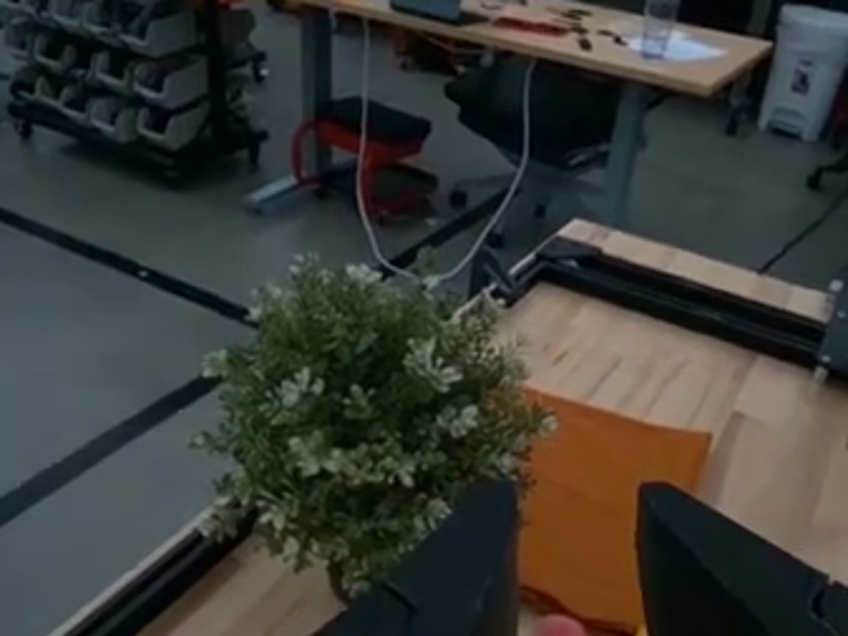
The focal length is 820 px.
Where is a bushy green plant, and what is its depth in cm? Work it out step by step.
Location: (381, 413)
Endpoints: (304, 566), (425, 289)
Size in pixels = sqrt((425 - 304)**2 + (566 - 289)**2) = 302 px
Physical size ~ 15.7 cm
Depth = focal length * physical size / size in pixels = 820 * 15.7 / 302 = 42.6 cm
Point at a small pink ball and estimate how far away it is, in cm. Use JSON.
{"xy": [559, 632], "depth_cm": 49.4}
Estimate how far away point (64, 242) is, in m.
2.71
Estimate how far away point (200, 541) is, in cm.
53.3
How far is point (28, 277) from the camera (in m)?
2.50
